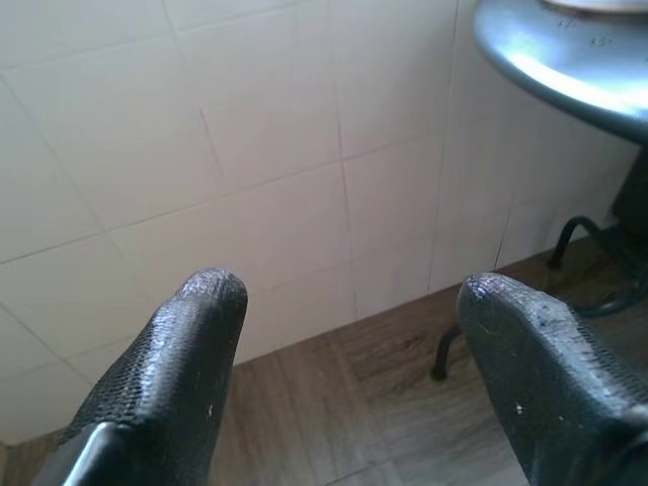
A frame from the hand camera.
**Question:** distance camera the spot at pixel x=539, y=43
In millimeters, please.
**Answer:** The spot at pixel x=539, y=43 sits about 388 mm away.

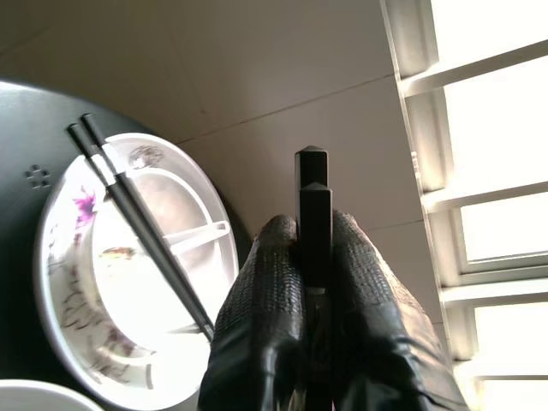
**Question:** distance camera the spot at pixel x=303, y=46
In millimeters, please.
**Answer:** The spot at pixel x=303, y=46 sits about 378 mm away.

